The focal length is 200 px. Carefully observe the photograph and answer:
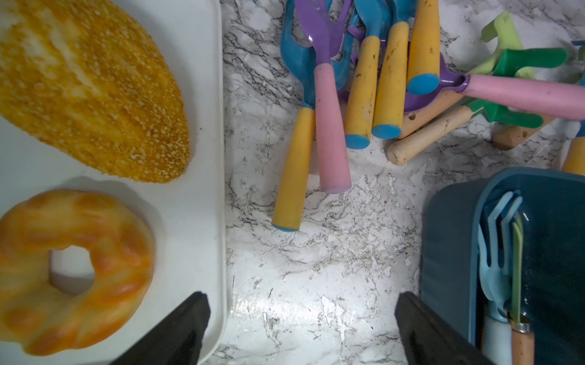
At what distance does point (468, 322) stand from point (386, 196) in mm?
110

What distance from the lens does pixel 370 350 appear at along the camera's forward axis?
202mm

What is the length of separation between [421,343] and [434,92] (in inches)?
7.60

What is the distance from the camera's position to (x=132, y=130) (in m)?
0.132

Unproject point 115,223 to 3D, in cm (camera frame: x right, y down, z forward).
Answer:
(-12.9, 2.5, 14.4)

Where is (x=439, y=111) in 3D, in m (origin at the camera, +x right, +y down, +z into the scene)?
(0.139, -0.069, 0.200)

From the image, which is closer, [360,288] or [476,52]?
[360,288]

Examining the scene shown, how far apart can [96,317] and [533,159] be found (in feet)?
1.497

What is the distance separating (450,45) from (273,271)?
301mm

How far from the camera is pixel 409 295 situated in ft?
0.285

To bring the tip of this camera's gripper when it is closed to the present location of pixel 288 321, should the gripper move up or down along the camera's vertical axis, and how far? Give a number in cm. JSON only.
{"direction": "down", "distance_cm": 6.7}

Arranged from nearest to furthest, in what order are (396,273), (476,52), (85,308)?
(85,308), (396,273), (476,52)

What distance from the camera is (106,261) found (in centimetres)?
14.0

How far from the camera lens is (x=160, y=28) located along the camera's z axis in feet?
0.565

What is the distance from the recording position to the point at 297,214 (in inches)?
6.64

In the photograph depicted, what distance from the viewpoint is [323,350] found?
194 mm

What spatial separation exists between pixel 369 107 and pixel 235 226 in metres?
0.152

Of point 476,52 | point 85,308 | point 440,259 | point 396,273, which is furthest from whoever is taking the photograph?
point 476,52

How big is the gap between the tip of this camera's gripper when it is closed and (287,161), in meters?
0.106

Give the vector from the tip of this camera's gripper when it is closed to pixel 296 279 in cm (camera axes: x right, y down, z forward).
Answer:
(-0.1, 3.2, 9.6)

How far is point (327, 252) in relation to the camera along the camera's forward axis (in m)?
0.198

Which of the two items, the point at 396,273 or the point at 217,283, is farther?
the point at 396,273

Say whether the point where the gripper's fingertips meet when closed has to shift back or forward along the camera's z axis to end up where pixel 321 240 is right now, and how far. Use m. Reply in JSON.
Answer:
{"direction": "forward", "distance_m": 0.102}

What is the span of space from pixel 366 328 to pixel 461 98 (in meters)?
0.243

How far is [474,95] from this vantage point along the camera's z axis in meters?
0.187

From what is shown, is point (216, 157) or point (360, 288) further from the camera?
point (360, 288)

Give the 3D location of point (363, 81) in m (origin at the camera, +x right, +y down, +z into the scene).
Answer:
(0.059, -0.087, 0.181)
